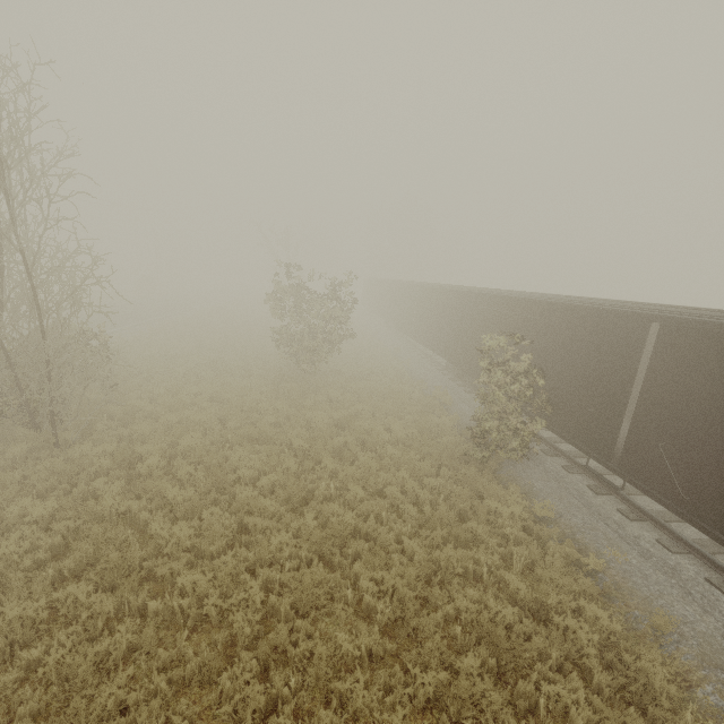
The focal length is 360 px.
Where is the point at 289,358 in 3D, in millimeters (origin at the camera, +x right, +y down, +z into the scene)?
(-3597, -195, 17844)

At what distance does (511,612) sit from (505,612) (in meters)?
0.16

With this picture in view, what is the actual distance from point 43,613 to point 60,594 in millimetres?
335

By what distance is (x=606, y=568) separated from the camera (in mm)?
7289

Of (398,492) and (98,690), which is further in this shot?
(398,492)

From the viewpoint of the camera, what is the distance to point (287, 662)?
17.3ft

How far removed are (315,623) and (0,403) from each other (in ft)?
33.7

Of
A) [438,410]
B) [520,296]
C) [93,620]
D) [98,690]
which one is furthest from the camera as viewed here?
[438,410]

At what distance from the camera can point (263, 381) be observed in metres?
16.4

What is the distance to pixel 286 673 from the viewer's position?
16.6 feet

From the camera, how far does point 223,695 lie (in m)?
4.59

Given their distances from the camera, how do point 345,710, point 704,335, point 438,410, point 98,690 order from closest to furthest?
point 98,690
point 345,710
point 704,335
point 438,410

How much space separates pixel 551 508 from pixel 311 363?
11763 millimetres

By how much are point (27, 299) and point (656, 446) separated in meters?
15.0

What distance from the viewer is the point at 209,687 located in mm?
4859

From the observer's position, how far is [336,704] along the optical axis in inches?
186

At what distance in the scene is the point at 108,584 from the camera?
600cm

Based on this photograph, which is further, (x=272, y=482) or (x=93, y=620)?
(x=272, y=482)

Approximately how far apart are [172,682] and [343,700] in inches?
89.4

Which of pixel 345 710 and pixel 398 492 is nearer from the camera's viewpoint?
pixel 345 710

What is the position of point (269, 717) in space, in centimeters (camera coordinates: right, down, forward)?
(-117, 453, 461)

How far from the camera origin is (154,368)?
56.5 feet

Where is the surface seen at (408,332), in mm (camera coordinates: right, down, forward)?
(3398, -2170, 26203)
